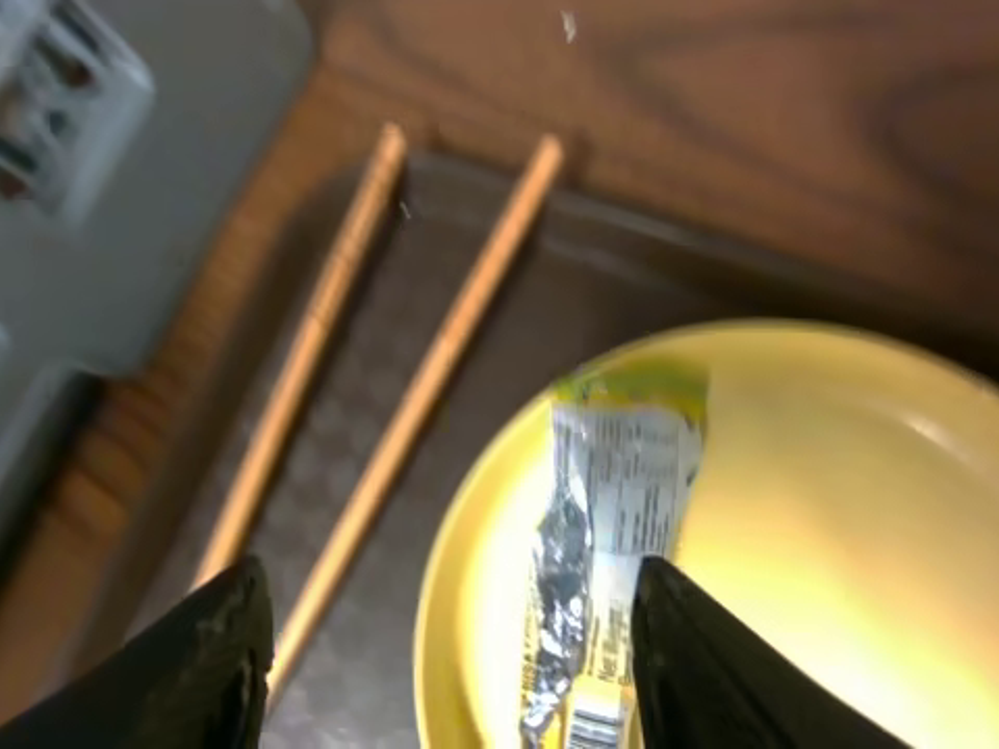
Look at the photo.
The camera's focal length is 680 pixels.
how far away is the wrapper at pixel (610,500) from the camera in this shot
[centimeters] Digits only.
18.0

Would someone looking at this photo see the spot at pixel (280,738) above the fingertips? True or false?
False.

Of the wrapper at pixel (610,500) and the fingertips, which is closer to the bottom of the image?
The fingertips.

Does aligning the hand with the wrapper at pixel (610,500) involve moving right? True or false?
True.

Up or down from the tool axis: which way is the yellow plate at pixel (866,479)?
down

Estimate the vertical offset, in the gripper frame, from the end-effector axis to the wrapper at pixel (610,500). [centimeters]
down by 3.5

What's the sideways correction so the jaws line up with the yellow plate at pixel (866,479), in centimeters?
right by 11.8

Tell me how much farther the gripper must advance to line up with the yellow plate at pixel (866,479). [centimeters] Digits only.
8.8

